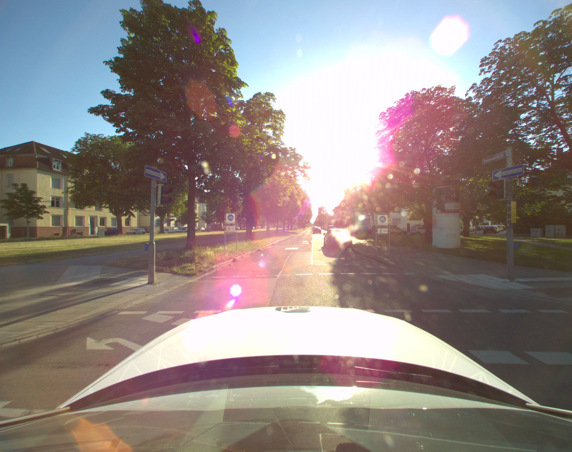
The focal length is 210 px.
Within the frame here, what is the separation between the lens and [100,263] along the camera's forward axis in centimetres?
921

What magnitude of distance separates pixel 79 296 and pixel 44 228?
4766cm

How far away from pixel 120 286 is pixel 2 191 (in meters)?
53.0

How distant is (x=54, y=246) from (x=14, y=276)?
55.0 feet

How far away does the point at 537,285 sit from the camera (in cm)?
565

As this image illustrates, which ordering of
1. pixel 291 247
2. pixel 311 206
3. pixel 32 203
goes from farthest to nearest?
pixel 311 206 → pixel 32 203 → pixel 291 247

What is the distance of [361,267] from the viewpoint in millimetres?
8567

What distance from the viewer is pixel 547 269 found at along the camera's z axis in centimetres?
721

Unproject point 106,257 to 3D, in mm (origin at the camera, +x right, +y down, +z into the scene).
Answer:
(-9435, 1669, 11021)

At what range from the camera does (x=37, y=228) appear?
35119mm

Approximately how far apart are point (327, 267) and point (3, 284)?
994 centimetres

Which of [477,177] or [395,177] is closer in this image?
[477,177]

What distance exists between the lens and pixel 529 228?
28.5 meters

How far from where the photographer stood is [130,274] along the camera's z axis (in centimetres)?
736

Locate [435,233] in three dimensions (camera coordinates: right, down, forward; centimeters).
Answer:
(870, 54, 1283)

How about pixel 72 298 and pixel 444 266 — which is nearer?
pixel 72 298

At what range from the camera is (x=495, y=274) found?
22.5ft

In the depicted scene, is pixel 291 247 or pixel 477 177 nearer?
pixel 477 177

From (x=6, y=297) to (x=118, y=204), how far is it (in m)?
32.9

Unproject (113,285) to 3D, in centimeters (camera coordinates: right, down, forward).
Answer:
(-496, 168, 603)

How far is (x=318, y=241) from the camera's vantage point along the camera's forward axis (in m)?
24.5

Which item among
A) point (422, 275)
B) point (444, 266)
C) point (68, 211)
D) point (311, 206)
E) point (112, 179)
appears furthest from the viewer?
point (311, 206)

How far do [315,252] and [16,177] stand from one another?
173ft
